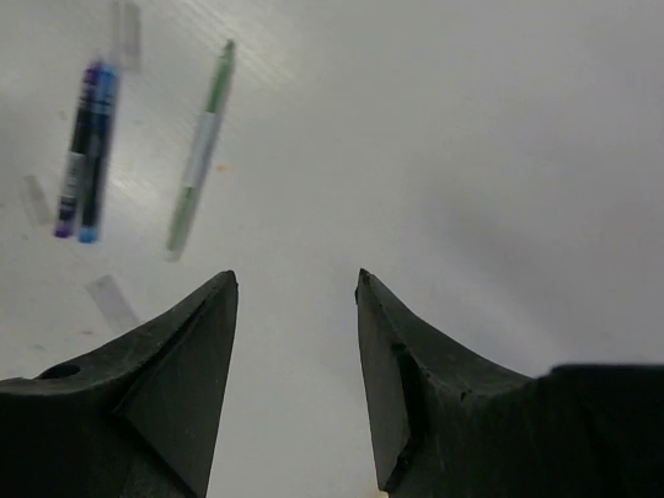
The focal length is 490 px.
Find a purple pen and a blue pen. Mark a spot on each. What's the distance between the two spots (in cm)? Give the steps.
Purple pen: at (83, 128), depth ≈ 30.3 cm
Blue pen: at (103, 106), depth ≈ 30.1 cm
Gap in the image plane ≈ 2.0 cm
Depth gap = 30.3 − 30.1 = 0.2 cm
Straight-line distance = √(gap in the image plane² + depth gap²) = √(2.0² + 0.2²) = 2.0 cm
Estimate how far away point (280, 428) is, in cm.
34.4
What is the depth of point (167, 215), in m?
0.32
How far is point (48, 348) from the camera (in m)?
0.34
